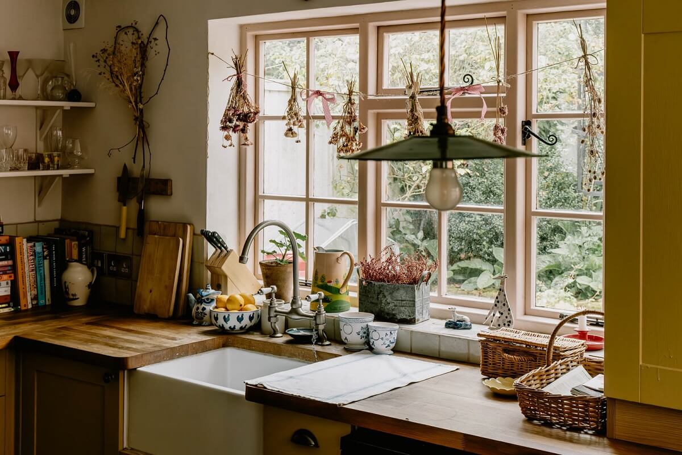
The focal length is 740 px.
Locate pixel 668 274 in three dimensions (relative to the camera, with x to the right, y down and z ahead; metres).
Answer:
(0.83, 0.12, 1.88)

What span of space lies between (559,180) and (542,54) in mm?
475

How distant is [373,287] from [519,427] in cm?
104

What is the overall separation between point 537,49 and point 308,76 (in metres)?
1.03

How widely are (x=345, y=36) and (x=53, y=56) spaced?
64.8 inches

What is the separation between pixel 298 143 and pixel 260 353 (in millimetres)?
951

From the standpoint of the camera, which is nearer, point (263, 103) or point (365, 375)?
point (365, 375)

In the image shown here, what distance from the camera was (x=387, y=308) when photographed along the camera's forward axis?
2.94m

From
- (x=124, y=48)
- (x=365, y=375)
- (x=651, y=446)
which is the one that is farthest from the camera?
(x=124, y=48)

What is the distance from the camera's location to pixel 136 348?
2.87 metres

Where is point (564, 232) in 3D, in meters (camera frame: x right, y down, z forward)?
(0.83, 0.02, 2.76)

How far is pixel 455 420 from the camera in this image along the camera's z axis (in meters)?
2.07

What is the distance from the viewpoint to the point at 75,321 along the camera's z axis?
3350 mm

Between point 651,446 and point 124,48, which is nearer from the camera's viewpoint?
point 651,446

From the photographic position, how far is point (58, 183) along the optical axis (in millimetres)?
3984

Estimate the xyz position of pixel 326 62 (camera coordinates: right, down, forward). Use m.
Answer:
(-0.06, -0.73, 3.29)

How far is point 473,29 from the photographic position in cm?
291

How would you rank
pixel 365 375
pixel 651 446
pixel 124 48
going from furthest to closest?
1. pixel 124 48
2. pixel 365 375
3. pixel 651 446

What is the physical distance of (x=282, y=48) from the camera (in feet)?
11.2

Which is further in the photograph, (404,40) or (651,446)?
(404,40)

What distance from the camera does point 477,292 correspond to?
2984 mm

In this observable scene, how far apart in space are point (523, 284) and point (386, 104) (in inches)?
36.1

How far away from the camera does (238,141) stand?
11.7 feet
